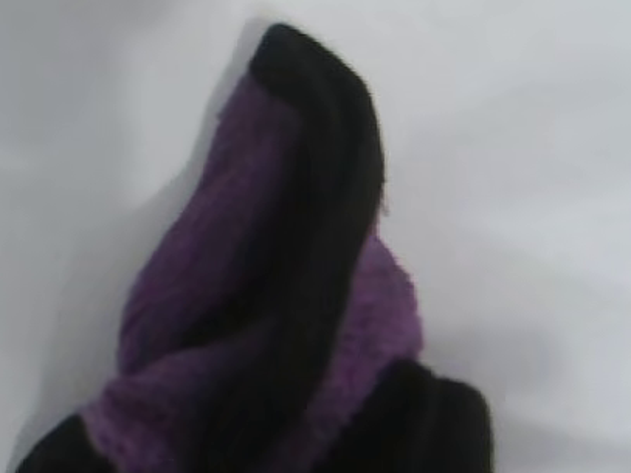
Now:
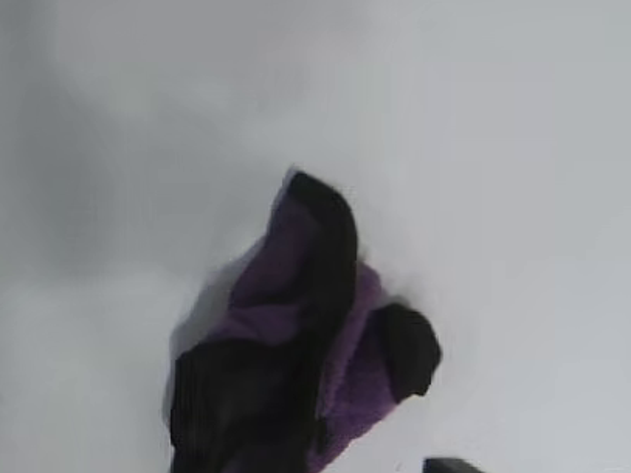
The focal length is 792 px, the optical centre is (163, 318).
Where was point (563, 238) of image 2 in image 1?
out of view
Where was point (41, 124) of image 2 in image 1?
[5, 325]
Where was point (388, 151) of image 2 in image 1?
out of view
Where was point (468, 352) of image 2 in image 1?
out of view
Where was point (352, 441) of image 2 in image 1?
out of view
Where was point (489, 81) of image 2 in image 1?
out of view
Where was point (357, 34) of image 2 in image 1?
out of view
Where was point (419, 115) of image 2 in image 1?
out of view
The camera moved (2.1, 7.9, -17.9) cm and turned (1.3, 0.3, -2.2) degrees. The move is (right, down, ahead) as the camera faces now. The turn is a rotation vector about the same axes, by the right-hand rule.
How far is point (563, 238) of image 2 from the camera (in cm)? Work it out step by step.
In image 1: out of view, so can't triangulate
Estimated depth ~ 27.9 cm
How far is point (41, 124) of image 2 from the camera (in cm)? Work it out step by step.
In image 1: (5, 325)
Lens distortion: small
With the camera's turn undone = (5, 325) rotated by (-1.3, -0.3, 2.2) degrees = (0, 337)
Disparity in y = 337 - 124 = 213 px
Pixels from centre = 337 - 318 = 19 px
Depth = (focal length * move down - pixels from centre * move ahead) / disparity = (792 * 7.9 - 19 * (-17.9)) / 213 = (6256.8 - (-340.1)) / 213 = 6596.9 / 213 = 31.0 cm
